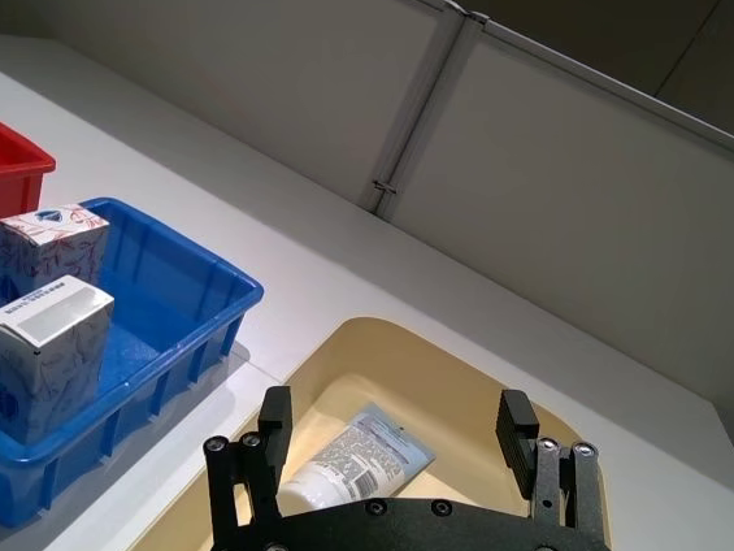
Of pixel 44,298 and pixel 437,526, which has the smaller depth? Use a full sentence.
Measured from the camera, the closer of pixel 44,298 and pixel 437,526 is pixel 437,526.

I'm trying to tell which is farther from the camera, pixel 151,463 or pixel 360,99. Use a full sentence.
Out of pixel 151,463 and pixel 360,99, the one further from the camera is pixel 360,99.

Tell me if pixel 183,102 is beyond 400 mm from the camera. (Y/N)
Y

